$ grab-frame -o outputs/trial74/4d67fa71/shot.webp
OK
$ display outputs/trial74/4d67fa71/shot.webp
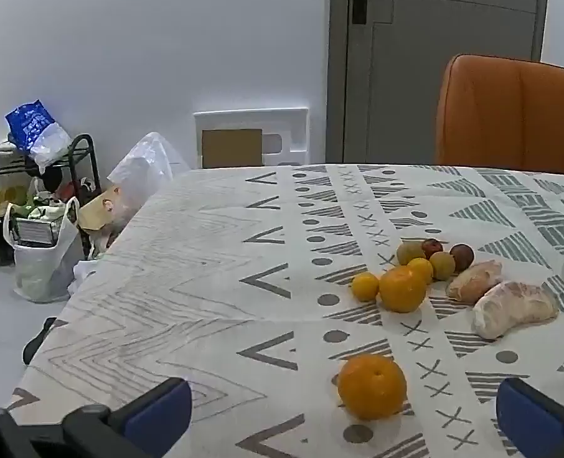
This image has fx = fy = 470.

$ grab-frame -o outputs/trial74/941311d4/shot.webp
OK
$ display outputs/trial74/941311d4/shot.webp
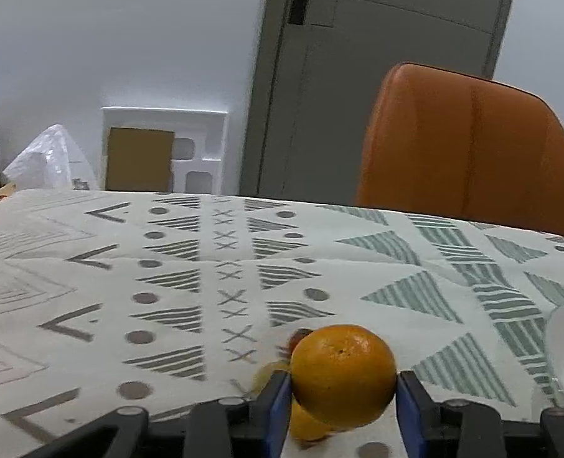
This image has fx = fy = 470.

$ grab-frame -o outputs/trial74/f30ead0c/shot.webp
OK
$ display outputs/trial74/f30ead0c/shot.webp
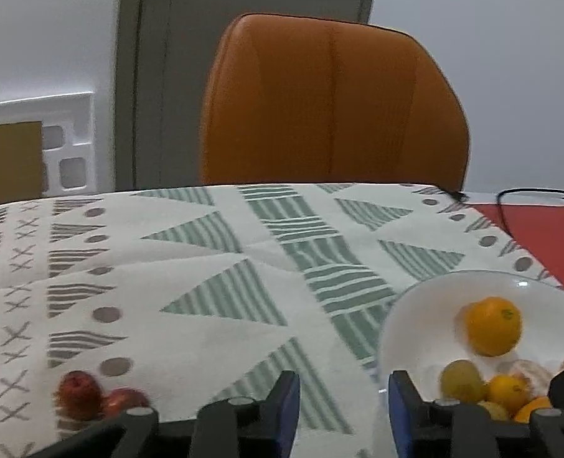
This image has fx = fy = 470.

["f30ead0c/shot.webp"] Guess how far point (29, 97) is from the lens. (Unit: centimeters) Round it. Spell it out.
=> one hundred thirty-eight centimetres
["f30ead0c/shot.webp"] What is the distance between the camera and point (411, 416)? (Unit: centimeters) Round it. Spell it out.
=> ten centimetres
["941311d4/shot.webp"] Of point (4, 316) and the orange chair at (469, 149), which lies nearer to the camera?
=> point (4, 316)
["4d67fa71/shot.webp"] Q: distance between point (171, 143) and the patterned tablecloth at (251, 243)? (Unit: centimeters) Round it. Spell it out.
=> one hundred fifty-five centimetres
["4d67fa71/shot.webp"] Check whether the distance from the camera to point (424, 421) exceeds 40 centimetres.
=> nope
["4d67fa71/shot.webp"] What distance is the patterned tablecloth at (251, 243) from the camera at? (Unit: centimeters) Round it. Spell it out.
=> forty-seven centimetres
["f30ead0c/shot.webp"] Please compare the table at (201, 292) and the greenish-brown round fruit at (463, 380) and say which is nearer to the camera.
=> the greenish-brown round fruit
